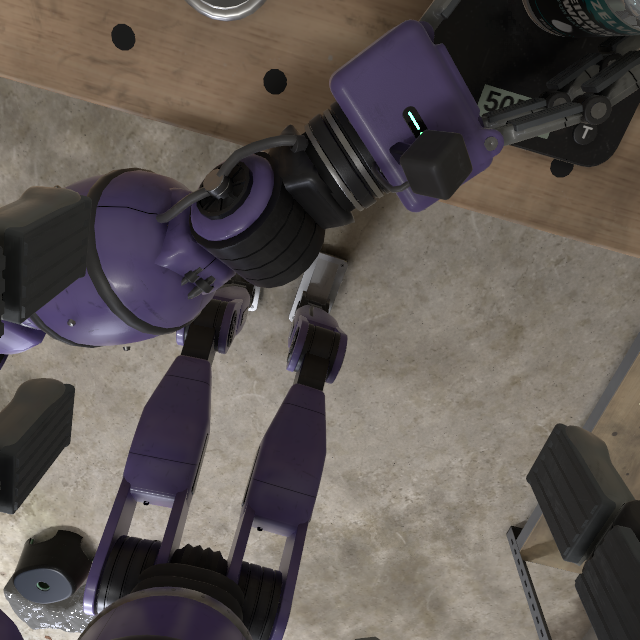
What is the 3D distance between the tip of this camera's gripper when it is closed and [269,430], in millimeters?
741

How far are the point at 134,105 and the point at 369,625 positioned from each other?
2.06 meters

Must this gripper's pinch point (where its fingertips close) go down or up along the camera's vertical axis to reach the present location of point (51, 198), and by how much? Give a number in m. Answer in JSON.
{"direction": "up", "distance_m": 0.046}

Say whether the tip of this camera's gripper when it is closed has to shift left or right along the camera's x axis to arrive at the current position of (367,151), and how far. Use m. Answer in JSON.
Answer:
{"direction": "right", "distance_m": 0.027}

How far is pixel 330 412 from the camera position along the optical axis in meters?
1.64

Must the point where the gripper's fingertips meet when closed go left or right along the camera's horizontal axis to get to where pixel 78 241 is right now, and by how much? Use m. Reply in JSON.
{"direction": "left", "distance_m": 0.055}

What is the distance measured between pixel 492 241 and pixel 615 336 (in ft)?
1.43

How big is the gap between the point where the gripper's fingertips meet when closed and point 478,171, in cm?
21.2

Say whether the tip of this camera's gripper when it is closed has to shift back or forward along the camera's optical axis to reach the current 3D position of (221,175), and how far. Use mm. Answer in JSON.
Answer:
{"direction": "forward", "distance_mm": 173}

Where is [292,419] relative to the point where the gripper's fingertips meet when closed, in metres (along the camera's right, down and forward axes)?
(-0.043, 0.137, 0.735)

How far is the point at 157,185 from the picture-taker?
380mm

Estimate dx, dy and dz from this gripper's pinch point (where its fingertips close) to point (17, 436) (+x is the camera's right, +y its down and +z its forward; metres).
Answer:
(-0.071, 0.008, -0.020)

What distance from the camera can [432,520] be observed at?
5.903ft

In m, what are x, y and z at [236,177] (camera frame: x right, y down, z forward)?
(-0.049, -0.084, 0.334)

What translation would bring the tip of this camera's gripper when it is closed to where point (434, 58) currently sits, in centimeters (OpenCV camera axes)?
(6.0, -15.5, 13.9)

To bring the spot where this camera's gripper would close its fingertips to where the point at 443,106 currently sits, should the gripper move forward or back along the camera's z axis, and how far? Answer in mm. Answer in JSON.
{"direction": "forward", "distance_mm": 147}

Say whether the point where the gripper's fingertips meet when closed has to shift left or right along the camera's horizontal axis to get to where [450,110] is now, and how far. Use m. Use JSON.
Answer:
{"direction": "right", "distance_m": 0.070}

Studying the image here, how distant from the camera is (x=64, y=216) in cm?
12.0

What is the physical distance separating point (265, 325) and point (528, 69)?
3.834 ft

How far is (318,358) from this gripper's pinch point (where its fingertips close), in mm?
815
